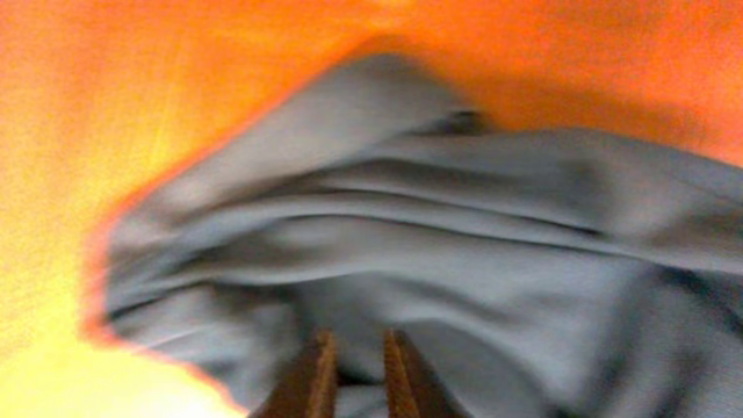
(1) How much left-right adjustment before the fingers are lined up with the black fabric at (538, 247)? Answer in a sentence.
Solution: Seen from the wrist camera, the black fabric at (538, 247) is offset from the fingertips by 78mm to the right.
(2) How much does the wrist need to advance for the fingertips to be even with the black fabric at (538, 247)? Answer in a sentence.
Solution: The axial distance from the jaws to the black fabric at (538, 247) is 79mm.
